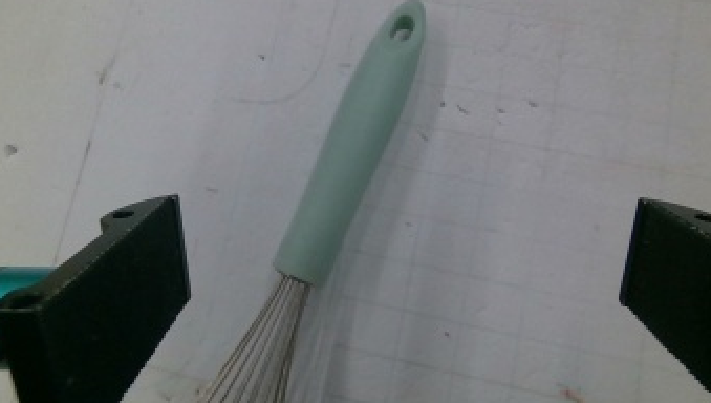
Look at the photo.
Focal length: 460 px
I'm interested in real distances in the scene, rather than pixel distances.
est. distance the spot at (384, 126) to the spot at (277, 3) ... 9 cm.
the spot at (11, 250) distance from viewpoint ... 21 cm.
viewer distance to the handle at (355, 147) ... 18 cm.
depth reading for the spot at (277, 3) ... 21 cm.
